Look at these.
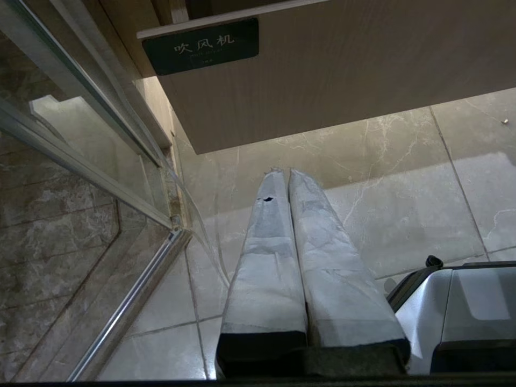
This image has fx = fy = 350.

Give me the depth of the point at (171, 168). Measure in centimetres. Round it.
62
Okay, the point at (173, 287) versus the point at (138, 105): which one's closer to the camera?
point at (138, 105)
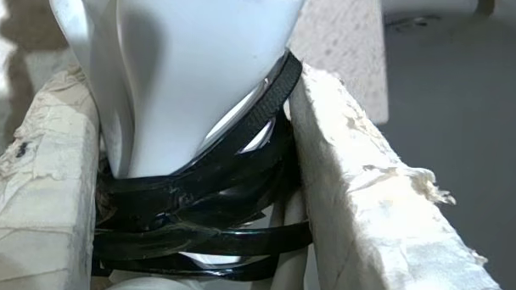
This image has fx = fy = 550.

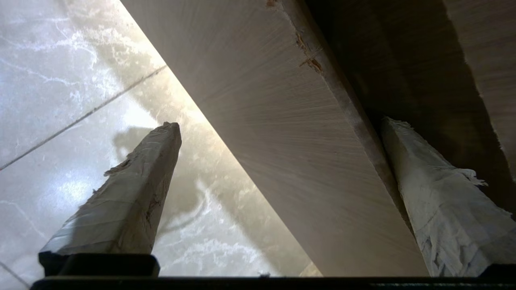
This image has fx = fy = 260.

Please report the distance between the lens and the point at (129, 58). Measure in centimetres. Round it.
32
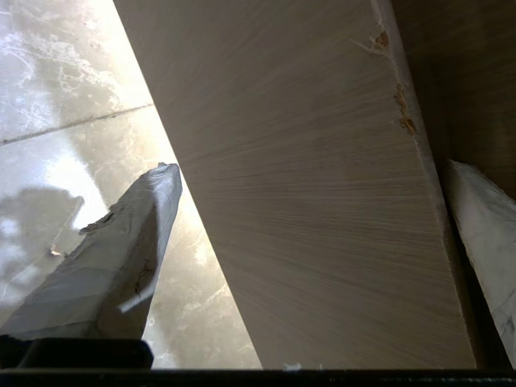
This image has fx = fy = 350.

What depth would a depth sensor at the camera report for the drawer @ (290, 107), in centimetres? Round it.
14
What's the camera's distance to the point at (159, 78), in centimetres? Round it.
24
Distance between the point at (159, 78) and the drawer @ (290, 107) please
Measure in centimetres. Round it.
14
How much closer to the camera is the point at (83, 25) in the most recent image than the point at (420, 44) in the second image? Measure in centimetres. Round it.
45
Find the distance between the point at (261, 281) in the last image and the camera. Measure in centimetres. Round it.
23
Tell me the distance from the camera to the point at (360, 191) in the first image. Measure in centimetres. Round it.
63
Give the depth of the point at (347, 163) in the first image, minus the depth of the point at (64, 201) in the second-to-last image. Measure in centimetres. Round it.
32
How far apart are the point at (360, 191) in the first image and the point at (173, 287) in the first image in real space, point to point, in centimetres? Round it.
38
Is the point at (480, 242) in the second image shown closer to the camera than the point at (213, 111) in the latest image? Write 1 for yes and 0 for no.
0
